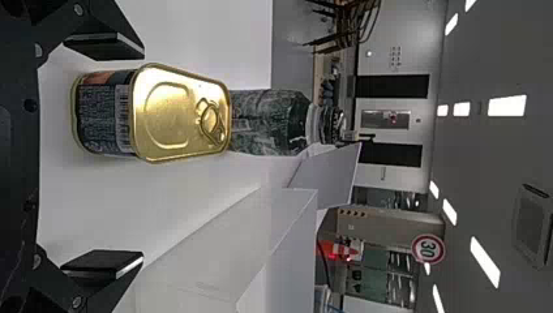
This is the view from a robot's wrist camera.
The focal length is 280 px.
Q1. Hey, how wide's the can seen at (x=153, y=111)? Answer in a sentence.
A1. The can seen at (x=153, y=111) is roughly 5.5cm across.

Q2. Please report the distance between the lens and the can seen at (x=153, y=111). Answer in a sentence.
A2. From the lens, the can seen at (x=153, y=111) is about 16.0cm away.

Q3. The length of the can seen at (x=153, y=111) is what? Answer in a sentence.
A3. The real-world length of the can seen at (x=153, y=111) comes to approximately 11.1cm.

